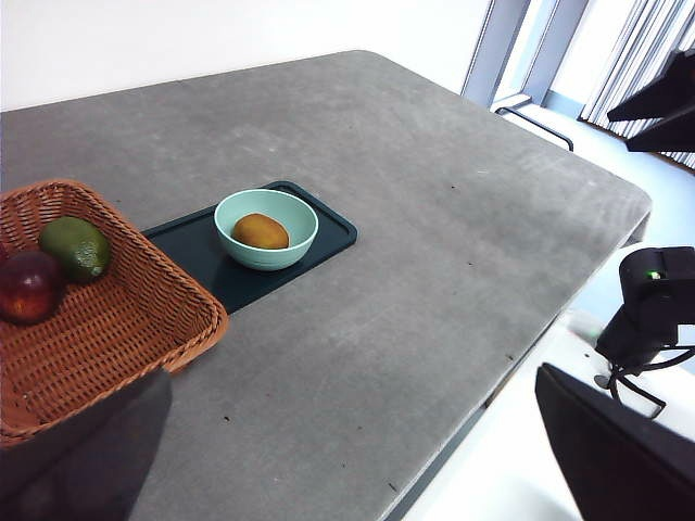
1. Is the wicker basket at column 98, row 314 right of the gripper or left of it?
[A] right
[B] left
[B]
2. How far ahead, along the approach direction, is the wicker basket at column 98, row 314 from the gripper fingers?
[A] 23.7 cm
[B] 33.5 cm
[B]
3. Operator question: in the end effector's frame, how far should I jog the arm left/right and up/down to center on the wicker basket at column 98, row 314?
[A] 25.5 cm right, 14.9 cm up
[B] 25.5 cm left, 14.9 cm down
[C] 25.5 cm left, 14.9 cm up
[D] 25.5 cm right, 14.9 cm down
[B]
